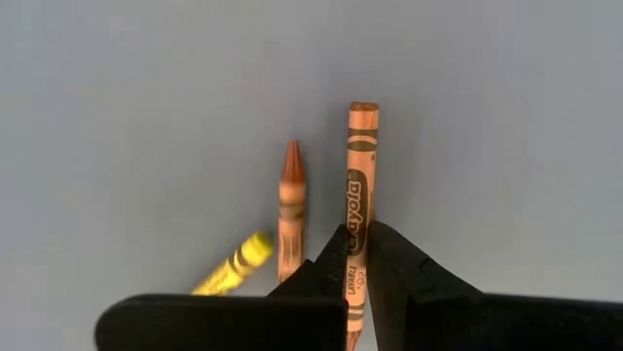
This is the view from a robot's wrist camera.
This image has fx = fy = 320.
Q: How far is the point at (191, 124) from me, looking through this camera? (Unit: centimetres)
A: About 9.6 cm.
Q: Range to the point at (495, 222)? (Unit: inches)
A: About 4.2 in.
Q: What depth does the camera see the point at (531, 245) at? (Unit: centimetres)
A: About 11.0 cm.
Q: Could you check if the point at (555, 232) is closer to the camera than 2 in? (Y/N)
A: N.
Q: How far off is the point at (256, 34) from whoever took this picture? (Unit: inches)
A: About 3.5 in.
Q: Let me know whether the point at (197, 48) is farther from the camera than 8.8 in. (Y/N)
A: N.
